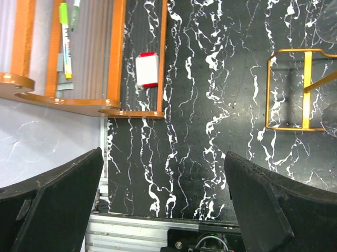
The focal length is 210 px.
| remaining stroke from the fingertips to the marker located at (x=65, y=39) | 270 millimetres |
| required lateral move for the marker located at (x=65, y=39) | left |
